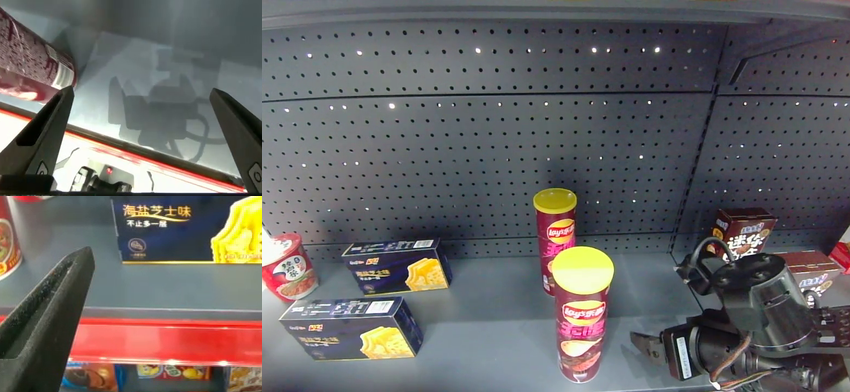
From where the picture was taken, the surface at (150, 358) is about 29.2 centimeters away.
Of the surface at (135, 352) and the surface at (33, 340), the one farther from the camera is the surface at (135, 352).
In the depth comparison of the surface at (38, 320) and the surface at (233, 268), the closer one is the surface at (38, 320).
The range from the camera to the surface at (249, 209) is 26.4 centimeters.
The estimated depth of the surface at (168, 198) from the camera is 27.3 centimeters.
